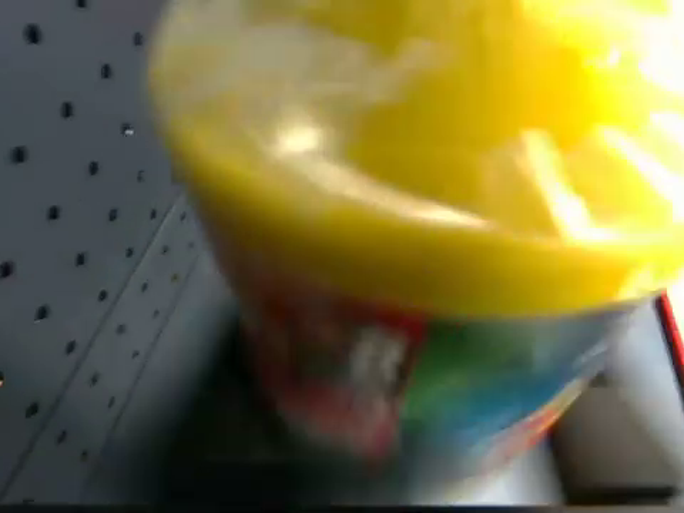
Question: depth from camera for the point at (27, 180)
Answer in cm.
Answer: The point at (27, 180) sits about 15.1cm away.

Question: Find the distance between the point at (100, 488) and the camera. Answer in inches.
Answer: That's 8.3in.

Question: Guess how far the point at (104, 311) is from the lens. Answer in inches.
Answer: Depth: 8.2in.

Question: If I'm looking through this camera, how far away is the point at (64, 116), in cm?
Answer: Around 16.3cm.

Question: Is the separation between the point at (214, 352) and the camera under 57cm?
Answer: Yes

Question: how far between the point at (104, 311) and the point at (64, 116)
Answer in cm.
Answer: About 8.5cm.

